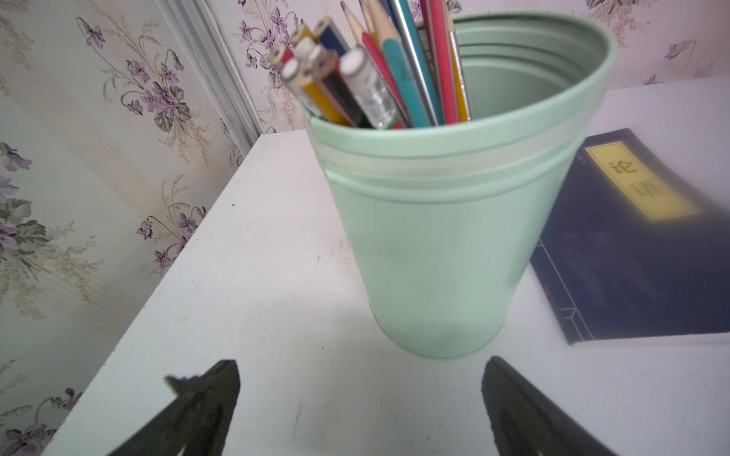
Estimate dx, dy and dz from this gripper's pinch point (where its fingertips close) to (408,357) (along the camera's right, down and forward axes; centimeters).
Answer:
(3.2, 3.2, 7.5)

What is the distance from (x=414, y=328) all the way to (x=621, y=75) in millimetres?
434

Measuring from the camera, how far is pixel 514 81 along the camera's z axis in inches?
4.54

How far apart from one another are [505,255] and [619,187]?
0.199m

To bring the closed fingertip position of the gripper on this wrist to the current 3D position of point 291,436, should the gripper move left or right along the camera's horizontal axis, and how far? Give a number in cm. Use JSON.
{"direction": "left", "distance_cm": 4.2}

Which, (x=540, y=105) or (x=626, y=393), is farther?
(x=626, y=393)

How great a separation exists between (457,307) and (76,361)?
0.342 metres

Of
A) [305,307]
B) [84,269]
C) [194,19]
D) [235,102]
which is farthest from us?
[235,102]

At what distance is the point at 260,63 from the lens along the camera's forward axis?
0.392 metres

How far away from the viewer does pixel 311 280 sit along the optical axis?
8.96 inches

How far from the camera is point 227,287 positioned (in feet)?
0.797

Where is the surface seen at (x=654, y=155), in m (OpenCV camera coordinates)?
(0.258, -0.056, 0.224)

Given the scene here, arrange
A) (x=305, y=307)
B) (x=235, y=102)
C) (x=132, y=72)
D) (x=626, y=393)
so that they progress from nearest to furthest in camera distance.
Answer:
(x=626, y=393), (x=305, y=307), (x=132, y=72), (x=235, y=102)

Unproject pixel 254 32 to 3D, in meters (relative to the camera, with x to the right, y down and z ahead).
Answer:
(-0.151, -0.258, 0.366)

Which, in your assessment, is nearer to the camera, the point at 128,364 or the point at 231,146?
the point at 128,364

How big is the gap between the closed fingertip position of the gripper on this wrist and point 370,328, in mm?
96

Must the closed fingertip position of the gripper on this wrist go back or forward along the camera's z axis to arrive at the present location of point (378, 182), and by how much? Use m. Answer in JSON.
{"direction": "back", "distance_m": 0.019}

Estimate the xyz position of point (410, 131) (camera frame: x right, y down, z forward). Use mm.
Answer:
(12, -21, 62)

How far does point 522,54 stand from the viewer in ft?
0.355

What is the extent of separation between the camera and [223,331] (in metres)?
0.213

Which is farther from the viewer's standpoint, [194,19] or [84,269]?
[194,19]

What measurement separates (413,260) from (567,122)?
61 millimetres

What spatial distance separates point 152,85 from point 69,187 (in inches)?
5.92

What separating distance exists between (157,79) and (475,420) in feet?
1.499

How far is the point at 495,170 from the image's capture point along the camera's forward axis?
70 mm

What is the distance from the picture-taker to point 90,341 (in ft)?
0.813

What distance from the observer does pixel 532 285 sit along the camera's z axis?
18.4 cm
